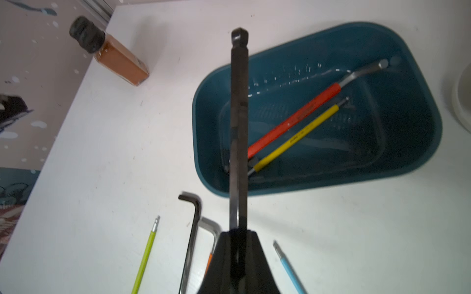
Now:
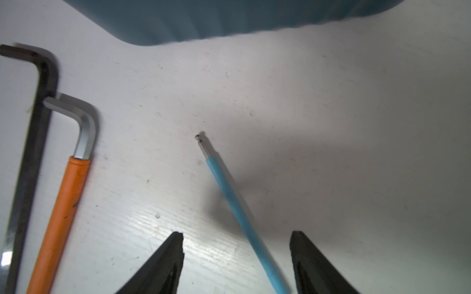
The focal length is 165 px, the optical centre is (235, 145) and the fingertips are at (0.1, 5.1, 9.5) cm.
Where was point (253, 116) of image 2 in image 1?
[303, 232]
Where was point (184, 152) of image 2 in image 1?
[267, 253]
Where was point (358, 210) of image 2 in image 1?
out of view
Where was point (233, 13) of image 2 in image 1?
[285, 183]
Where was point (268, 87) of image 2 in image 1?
[310, 216]
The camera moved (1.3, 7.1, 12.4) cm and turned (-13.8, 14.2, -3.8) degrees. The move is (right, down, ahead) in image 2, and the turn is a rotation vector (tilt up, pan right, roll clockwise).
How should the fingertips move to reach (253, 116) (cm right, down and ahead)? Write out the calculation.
Match in image 1: (303, 232)
Lens distortion: small, but non-square pixels can throw off triangulation
Depth: about 11.7 cm
Right of the camera: about 1.3 cm
Down from the camera: about -1.9 cm
From the fingertips = (right, down, depth) - fingertips = (1.3, -1.9, 11.7) - (0.1, 5.1, 9.5) = (1.2, -7.0, 2.2) cm
Between the fingers? no
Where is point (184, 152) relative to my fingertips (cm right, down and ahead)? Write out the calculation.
Match in image 1: (267, 253)
Lens distortion: small, but non-square pixels can throw off triangulation
Depth: about 11.9 cm
Right of the camera = (x - centre x) * depth / focal length = (184 - 235) * 11.9 / 165 = -3.7 cm
Down from the camera = (y - centre y) * depth / focal length = (152 - 145) * 11.9 / 165 = 0.5 cm
From the fingertips = (right, down, depth) - fingertips = (-3.7, 0.5, 11.9) - (0.1, 5.1, 9.5) = (-3.8, -4.6, 2.4) cm
Between the fingers? no
